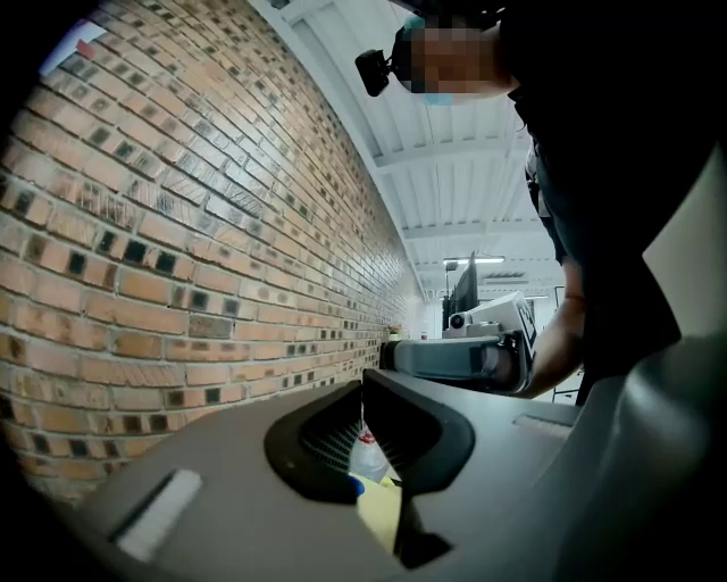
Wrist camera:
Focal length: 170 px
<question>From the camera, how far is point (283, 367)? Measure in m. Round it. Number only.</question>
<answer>0.54</answer>
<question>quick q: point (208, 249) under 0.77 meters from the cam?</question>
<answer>yes</answer>
